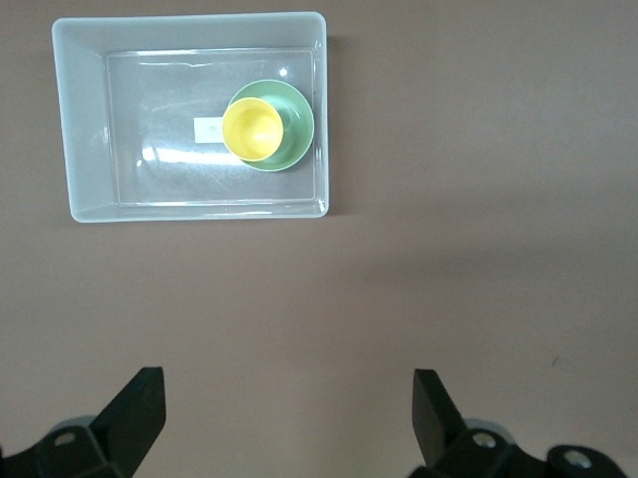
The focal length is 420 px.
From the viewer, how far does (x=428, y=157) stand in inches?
24.02

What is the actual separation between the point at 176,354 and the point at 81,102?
1.255 feet

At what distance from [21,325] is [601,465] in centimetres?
75.8

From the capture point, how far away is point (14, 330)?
641 mm

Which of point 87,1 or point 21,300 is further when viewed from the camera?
point 21,300

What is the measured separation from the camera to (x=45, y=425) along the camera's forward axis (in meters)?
0.667

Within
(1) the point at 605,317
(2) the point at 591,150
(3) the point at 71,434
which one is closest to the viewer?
(3) the point at 71,434

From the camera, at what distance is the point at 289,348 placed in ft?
2.141

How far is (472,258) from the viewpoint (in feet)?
2.082

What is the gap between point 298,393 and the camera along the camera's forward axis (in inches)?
26.18

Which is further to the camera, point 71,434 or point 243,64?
point 243,64

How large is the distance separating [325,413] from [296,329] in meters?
0.148

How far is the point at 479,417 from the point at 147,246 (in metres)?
0.582

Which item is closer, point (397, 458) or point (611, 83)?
point (611, 83)

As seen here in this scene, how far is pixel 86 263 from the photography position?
2.055 feet

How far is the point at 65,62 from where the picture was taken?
50.7cm

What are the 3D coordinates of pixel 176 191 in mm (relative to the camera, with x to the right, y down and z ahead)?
(-209, -69, 613)

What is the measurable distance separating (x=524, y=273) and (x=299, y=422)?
1.375 ft

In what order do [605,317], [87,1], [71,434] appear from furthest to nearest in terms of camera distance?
[605,317], [87,1], [71,434]

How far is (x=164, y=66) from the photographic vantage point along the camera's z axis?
585 millimetres

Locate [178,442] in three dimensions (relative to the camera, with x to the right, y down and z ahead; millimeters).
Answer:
(-226, 327, 675)

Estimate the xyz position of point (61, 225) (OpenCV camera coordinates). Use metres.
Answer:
(-0.381, -0.020, 0.617)

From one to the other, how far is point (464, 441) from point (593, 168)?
25.48 inches
